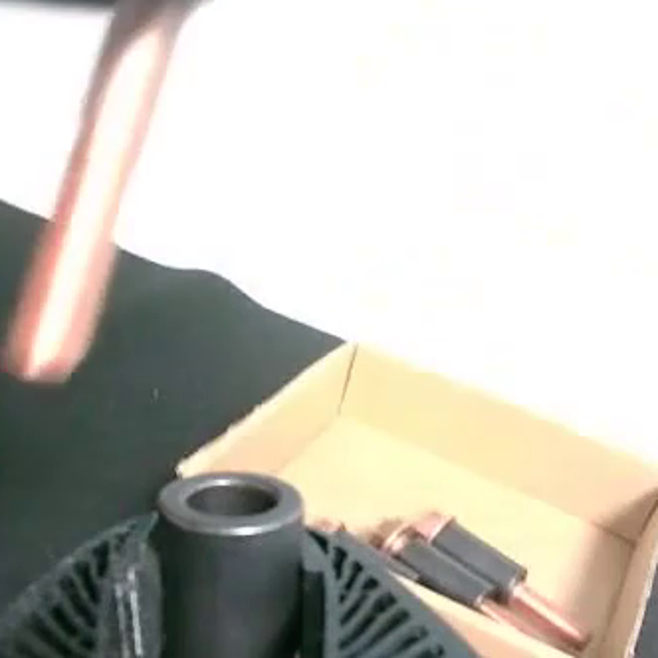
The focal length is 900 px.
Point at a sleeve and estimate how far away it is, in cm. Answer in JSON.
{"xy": [224, 633], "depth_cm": 12.1}
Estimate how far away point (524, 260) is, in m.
0.432
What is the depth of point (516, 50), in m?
0.401
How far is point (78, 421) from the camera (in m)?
0.406
